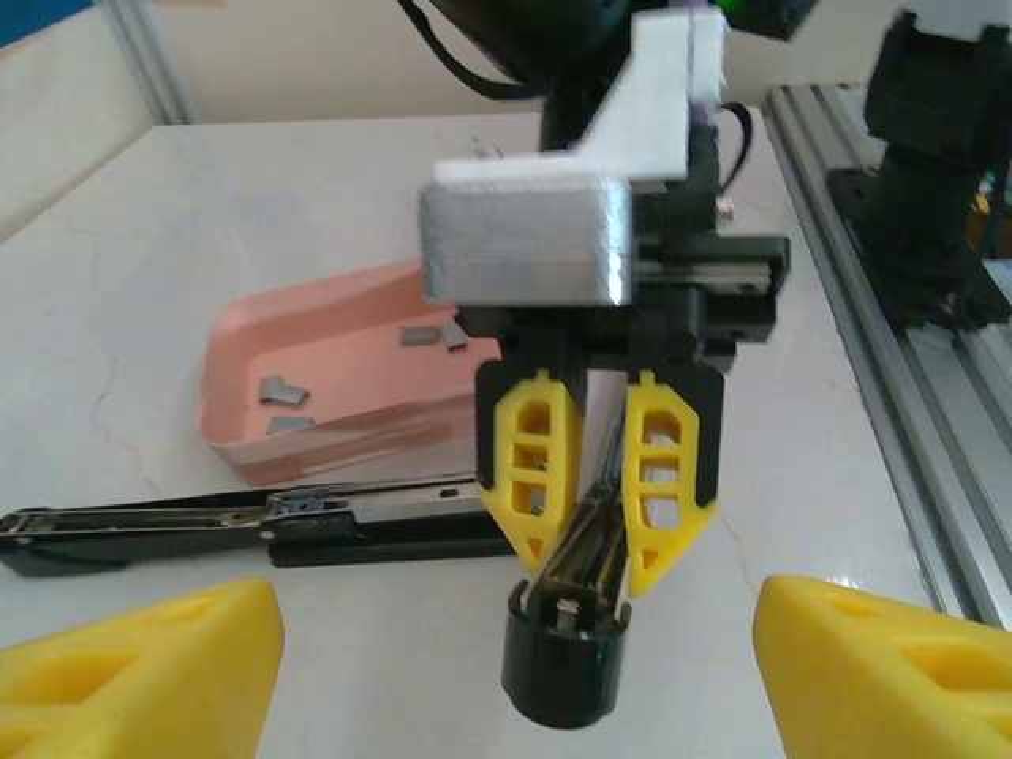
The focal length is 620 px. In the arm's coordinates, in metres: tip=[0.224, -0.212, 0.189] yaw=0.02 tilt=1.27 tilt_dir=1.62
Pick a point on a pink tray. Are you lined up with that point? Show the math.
Pink tray: pixel (396, 407)
Where the gripper would land if it went straight down: (545, 728)
Offset right in the picture ≈ -0.073 m
Offset up in the picture ≈ 0.180 m
Picture right, in the arm's axes = (cos(yaw), sin(yaw)) = (cos(0.02), sin(0.02)) = (1.000, 0.020)
Picture up, in the arm's axes = (-sin(yaw), cos(yaw)) = (-0.020, 1.000)
Move = offset right × picture right + offset up × picture up = -0.073 × (1.000, 0.020) + 0.180 × (-0.020, 1.000) = (-0.077, 0.179) m
Target = tip + move = (0.224, -0.212) + (-0.077, 0.179) = (0.147, -0.033) m
Length of the move = √((-0.077)² + 0.179²) = 0.195 m
Lined up (within 0.02 m)? 0.195 ≥ 0.02, so no
